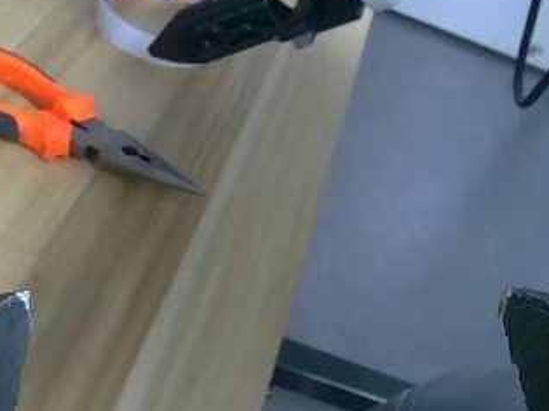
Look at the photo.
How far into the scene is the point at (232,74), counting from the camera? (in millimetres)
433 millimetres.
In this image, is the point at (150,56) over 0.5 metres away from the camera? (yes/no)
No.
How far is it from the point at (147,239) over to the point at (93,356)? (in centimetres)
6.9 centimetres.
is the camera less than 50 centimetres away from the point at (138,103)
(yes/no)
Yes.
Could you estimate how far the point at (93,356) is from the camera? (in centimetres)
26.9 centimetres.
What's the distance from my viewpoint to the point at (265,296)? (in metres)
0.321 metres.
